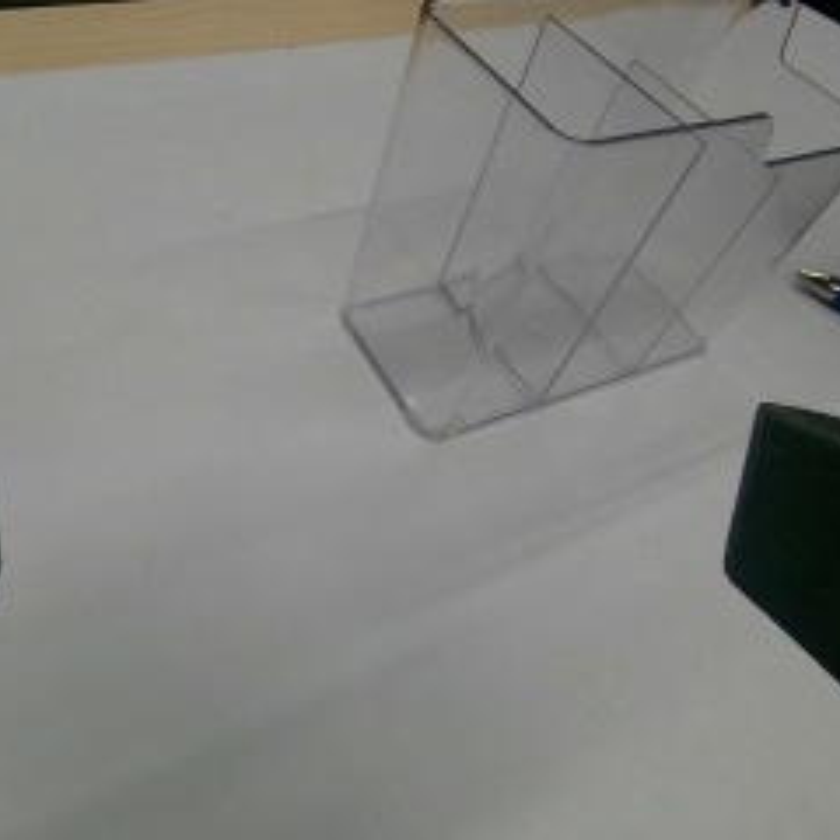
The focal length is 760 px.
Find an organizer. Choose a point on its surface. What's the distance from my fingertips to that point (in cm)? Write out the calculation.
Where the fingertips would meet: at (376, 471), depth ≈ 11.4 cm
Organizer: at (617, 152), depth ≈ 15.5 cm
Forward = object depth - fingertip depth = 15.5 - 11.4 = 4.1 cm
Right of the fingertips ≈ 5.3 cm
Down from the fingertips ≈ -6.2 cm
Straight-line distance = √(forward² + right² + down²) = √(4.1² + 5.3² + (-6.2)²) = 9.1 cm
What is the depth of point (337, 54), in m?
0.366
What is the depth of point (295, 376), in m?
0.236
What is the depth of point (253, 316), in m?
0.250
